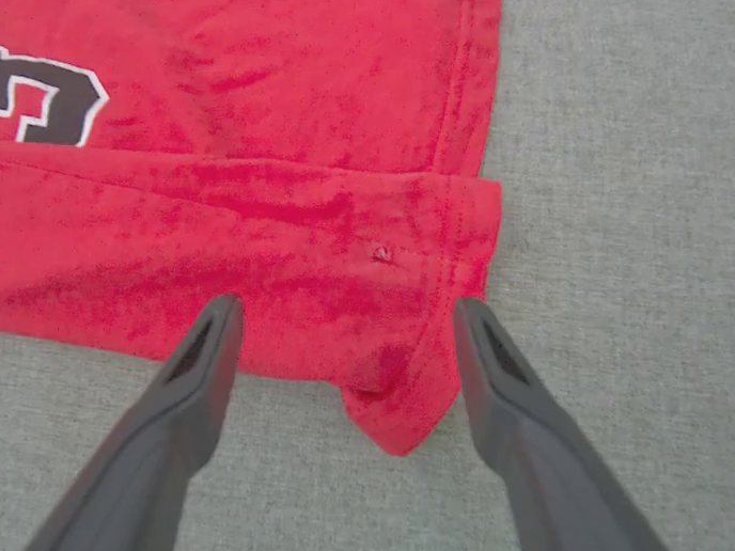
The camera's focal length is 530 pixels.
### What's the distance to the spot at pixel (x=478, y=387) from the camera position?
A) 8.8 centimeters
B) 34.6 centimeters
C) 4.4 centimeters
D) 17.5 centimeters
A

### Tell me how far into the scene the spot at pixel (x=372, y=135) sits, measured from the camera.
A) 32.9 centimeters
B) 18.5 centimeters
B

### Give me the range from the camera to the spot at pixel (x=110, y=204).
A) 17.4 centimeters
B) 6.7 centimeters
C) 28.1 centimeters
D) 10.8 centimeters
A

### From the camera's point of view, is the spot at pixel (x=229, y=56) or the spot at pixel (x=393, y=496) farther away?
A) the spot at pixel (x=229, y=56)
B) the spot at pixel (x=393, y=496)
A

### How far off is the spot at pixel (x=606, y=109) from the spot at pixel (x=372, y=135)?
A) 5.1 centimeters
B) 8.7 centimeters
B

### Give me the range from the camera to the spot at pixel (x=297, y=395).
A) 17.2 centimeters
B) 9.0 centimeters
A

